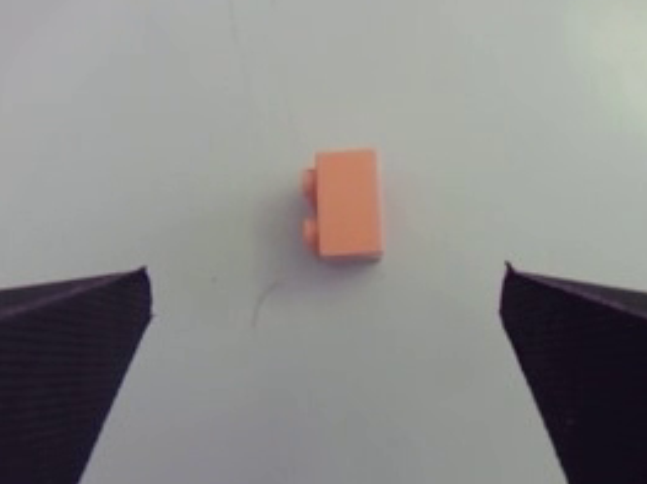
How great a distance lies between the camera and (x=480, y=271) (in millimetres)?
190

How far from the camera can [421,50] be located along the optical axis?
19.9 cm

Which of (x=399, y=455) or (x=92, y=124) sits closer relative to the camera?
(x=399, y=455)

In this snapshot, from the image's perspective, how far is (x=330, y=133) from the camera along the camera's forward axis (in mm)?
199

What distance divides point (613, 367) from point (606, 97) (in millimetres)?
157

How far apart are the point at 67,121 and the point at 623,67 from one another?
0.228 meters

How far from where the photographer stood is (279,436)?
19.0 cm

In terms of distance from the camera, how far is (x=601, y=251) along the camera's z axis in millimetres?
186

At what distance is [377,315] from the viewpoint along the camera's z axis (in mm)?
191

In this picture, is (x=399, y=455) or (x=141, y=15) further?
(x=141, y=15)

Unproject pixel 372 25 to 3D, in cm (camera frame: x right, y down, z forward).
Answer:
(1.9, -8.3, 20.2)

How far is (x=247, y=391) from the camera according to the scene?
19.2 centimetres

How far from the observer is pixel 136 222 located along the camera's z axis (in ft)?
0.662

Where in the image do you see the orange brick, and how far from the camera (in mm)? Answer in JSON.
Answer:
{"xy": [348, 205], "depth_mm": 165}

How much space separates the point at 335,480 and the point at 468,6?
0.185 m

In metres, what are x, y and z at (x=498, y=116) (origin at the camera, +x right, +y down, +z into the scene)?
(0.065, -0.045, 0.195)

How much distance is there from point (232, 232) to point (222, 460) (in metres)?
0.084
